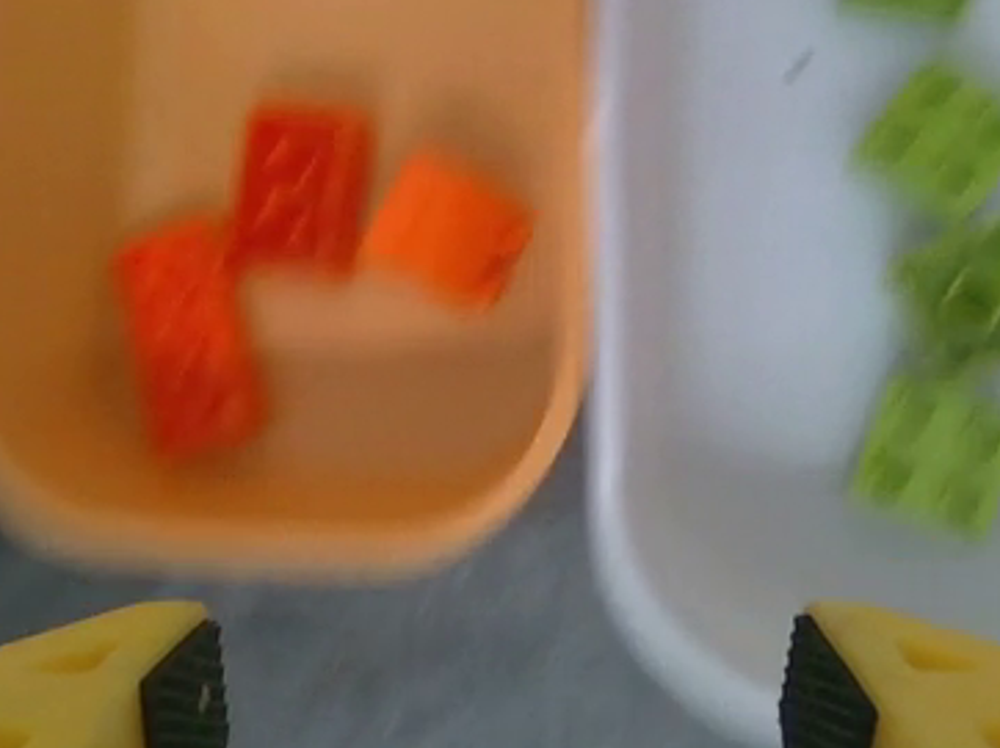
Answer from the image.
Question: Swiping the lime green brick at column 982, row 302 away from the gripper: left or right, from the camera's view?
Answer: right

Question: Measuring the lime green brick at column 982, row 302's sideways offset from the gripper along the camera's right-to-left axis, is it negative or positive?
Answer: negative

